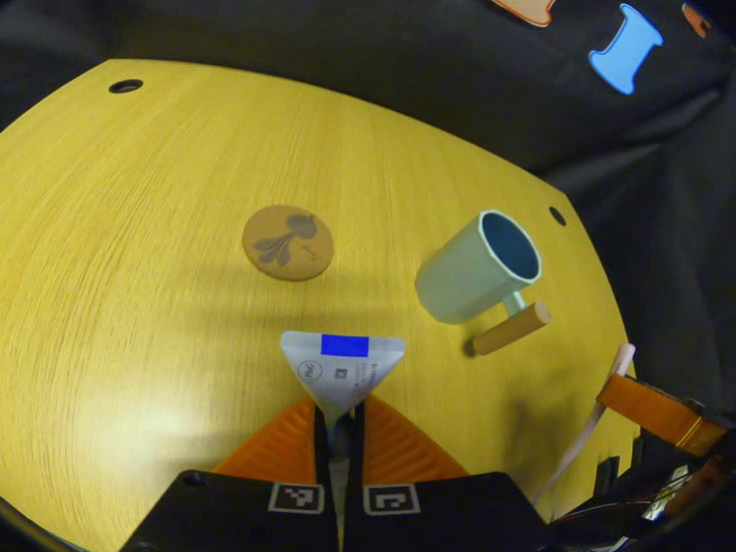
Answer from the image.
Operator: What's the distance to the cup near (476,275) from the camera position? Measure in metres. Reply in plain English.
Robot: Looking through the camera, the cup near (476,275) is about 0.227 metres away.
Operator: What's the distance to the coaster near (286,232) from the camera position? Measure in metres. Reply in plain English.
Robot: Looking through the camera, the coaster near (286,232) is about 0.282 metres away.
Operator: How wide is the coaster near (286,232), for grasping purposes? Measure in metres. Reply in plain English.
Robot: Edge to edge, the coaster near (286,232) spans 0.082 metres.
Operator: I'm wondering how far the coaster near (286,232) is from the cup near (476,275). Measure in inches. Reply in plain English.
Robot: The vector from the cup near (476,275) to the coaster near (286,232) has a length of 6.6 inches.
